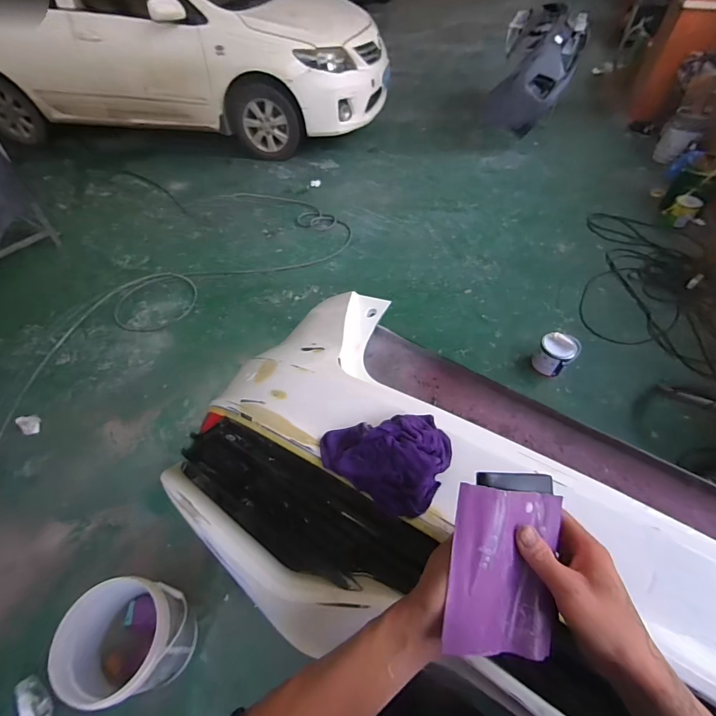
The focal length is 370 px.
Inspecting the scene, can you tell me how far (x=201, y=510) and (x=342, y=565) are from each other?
259 mm

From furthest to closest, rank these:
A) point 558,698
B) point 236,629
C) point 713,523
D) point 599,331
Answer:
point 599,331 > point 236,629 > point 713,523 > point 558,698

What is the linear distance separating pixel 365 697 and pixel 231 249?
2.613m

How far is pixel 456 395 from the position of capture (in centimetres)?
82.2

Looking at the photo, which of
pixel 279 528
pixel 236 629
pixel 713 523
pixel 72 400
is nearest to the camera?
pixel 279 528

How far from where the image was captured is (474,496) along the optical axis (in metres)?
0.333

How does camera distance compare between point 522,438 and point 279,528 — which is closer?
point 279,528

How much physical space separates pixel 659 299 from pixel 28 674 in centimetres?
319.1

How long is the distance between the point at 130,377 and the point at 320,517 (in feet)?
5.851

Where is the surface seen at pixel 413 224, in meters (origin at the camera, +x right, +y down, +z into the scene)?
(0.372, -0.928, 2.656)

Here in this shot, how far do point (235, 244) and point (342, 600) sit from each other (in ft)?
8.354

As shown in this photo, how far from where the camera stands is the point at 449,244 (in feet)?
8.222

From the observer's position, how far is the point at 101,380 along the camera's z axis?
187.3cm

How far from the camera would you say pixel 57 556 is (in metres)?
1.377

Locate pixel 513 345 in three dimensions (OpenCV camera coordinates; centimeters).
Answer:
(80.5, -6.4, 199.0)

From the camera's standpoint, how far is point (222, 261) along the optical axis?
97.76 inches

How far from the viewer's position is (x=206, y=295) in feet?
7.324

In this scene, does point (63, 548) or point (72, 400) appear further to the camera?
point (72, 400)

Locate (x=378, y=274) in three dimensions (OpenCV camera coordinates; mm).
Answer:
(118, -518, 2357)

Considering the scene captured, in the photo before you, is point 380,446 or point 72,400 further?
point 72,400

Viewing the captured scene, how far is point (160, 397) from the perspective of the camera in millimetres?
1797

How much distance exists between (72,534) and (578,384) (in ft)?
7.641

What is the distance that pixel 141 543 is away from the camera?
56.34 inches
